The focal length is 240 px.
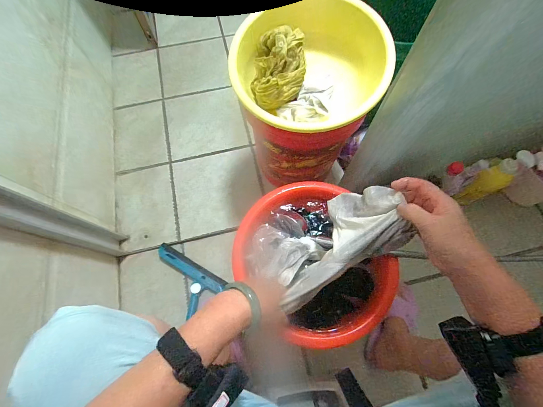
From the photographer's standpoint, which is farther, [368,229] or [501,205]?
[501,205]

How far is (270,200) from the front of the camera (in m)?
0.528

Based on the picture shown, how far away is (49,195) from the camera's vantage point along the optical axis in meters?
0.559

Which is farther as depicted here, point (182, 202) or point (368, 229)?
point (182, 202)

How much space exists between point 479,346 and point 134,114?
1129 mm

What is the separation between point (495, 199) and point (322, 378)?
826 millimetres

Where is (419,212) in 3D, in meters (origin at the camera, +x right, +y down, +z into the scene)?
(0.185, 0.012, 0.307)

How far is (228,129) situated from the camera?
91.6 cm

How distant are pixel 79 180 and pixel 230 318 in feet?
2.109

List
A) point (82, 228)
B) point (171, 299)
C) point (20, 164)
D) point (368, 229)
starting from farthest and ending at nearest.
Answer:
point (171, 299)
point (82, 228)
point (20, 164)
point (368, 229)

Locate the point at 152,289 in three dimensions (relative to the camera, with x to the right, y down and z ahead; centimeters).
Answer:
(-36.0, 25.9, 73.7)

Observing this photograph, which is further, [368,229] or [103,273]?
[103,273]

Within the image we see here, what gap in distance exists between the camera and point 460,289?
11.31 inches

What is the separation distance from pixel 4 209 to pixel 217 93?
2.464ft

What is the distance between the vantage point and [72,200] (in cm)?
63.2

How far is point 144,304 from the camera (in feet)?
2.385

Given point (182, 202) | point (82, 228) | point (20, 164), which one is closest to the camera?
point (20, 164)

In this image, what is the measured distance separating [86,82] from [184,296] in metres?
0.777

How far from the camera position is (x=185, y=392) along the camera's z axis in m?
0.243

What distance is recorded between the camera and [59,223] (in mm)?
548

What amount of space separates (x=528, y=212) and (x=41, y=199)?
4.447 ft

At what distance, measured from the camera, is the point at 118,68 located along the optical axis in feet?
3.380

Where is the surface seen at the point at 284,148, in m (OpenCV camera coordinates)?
(0.033, -0.139, 0.611)
